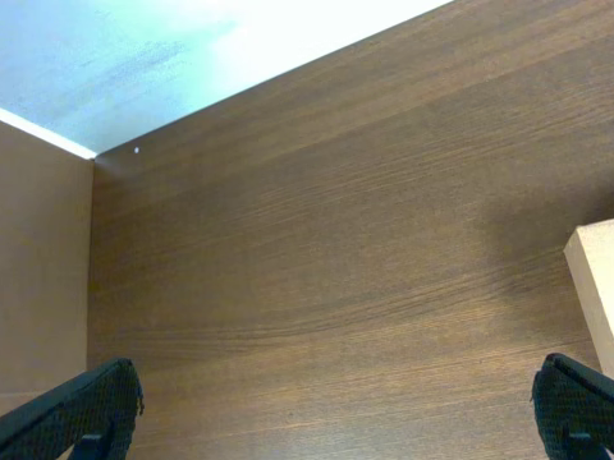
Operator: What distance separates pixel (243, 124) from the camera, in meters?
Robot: about 0.685 m
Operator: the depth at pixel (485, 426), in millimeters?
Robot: about 420 mm
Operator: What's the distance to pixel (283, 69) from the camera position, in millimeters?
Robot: about 675 mm
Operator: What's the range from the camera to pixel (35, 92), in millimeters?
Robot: about 662 mm
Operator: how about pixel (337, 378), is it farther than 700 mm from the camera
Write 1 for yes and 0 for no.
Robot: 0
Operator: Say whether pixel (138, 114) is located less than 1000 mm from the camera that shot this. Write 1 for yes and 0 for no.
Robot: 1
